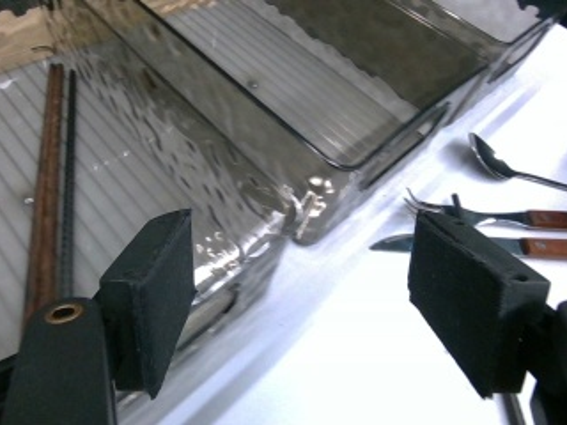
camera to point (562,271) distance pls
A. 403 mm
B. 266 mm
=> B
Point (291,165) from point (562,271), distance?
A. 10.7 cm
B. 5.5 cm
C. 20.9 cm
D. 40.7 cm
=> C
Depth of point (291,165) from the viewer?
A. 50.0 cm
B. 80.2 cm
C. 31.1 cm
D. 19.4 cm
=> D
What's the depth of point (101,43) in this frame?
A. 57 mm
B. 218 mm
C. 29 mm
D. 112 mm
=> B
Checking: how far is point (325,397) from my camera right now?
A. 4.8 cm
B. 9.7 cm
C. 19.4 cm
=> C
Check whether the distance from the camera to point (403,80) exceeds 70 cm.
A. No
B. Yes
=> A
